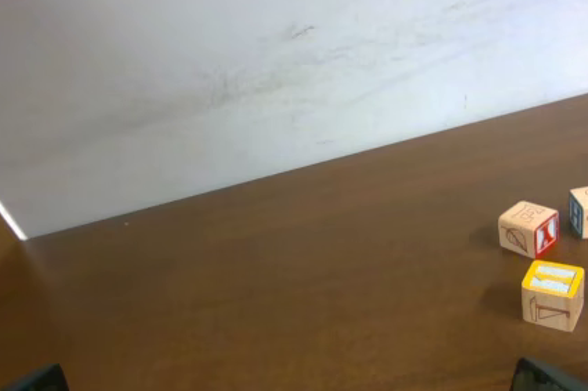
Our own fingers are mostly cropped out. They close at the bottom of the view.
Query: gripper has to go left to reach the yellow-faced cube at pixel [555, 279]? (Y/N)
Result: N
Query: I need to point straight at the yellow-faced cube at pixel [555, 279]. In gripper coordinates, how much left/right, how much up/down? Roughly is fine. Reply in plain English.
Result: It's 0.17 metres to the right and 0.08 metres down.
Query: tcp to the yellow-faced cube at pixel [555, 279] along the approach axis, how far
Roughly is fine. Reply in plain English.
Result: The yellow-faced cube at pixel [555, 279]: 0.17 metres.
